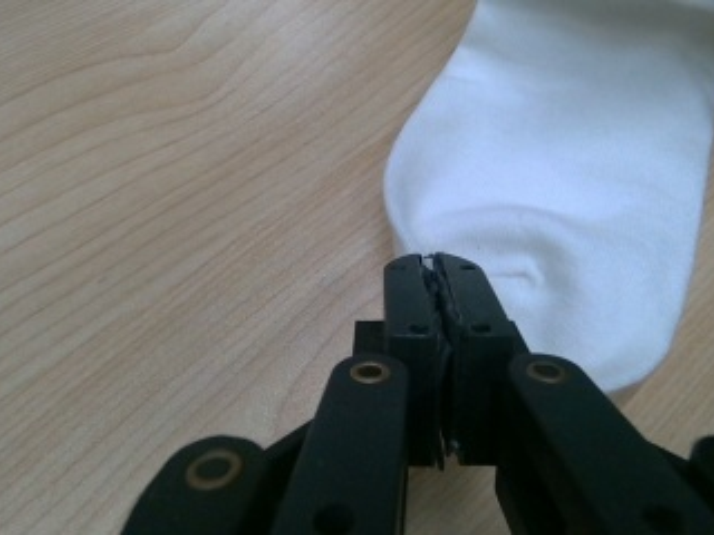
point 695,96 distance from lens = 14.3 cm
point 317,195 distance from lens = 13.3 cm
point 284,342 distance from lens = 11.5 cm
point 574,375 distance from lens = 6.7 cm
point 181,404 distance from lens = 10.9 cm
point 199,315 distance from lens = 11.8 cm
